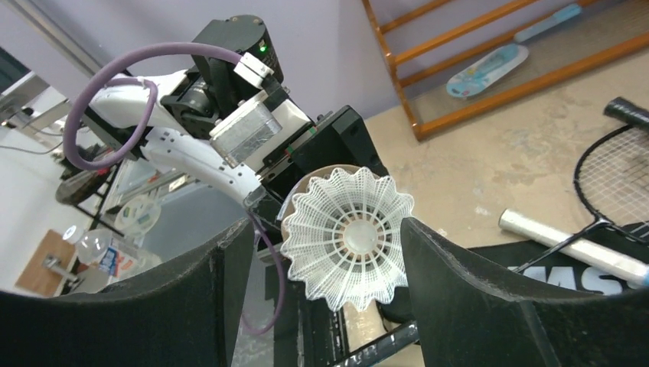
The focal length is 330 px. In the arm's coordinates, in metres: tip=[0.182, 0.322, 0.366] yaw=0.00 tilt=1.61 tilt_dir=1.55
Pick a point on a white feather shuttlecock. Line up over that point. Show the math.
White feather shuttlecock: at (341, 246)
Where the gripper would land: below the image
Offset right in the image ≈ -0.002 m
Offset up in the image ≈ -0.001 m
Image right, in the arm's axes = (cos(yaw), sin(yaw)) = (cos(0.00), sin(0.00)) = (1.000, 0.000)
Image up, in the arm's axes = (-sin(yaw), cos(yaw)) = (0.000, 1.000)
Move = offset right × image right + offset up × image up = -0.002 × (1.000, 0.000) + (-0.001) × (0.000, 1.000) = (-0.002, -0.001) m
New position = tip + move = (0.182, 0.322) + (-0.002, -0.001) = (0.180, 0.321) m
Length of the move = √((-0.002)² + (-0.001)²) = 0.002 m
Lined up to begin with (within 0.02 m)? 0.002 < 0.02, so yes
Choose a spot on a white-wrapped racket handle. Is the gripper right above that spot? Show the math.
White-wrapped racket handle: at (611, 261)
Where the gripper would land: below the image
Offset right in the image ≈ 0.195 m
Offset up in the image ≈ 0.096 m
Image right, in the arm's axes = (cos(yaw), sin(yaw)) = (cos(0.00), sin(0.00)) = (1.000, 0.000)
Image up, in the arm's axes = (-sin(yaw), cos(yaw)) = (0.000, 1.000)
Move = offset right × image right + offset up × image up = 0.195 × (1.000, 0.000) + 0.096 × (0.000, 1.000) = (0.195, 0.096) m
New position = tip + move = (0.182, 0.322) + (0.195, 0.096) = (0.377, 0.418) m
Length of the move = √(0.195² + 0.096²) = 0.217 m
Lined up (within 0.02 m)? 0.217 ≥ 0.02, so no
